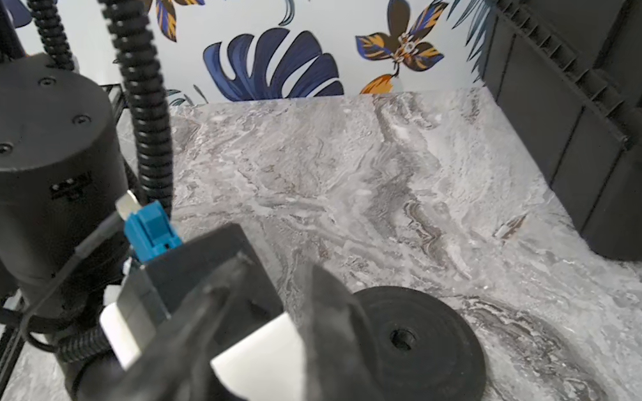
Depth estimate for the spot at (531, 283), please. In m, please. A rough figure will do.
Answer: roughly 0.36 metres
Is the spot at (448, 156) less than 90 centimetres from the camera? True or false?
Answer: true
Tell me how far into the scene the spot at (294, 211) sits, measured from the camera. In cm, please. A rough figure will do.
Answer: roughly 42 centimetres
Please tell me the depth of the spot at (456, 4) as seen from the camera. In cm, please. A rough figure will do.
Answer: roughly 68 centimetres
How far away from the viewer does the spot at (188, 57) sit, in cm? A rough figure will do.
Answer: roughly 65 centimetres
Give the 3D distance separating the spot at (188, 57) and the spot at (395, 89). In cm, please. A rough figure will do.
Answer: roughly 32 centimetres
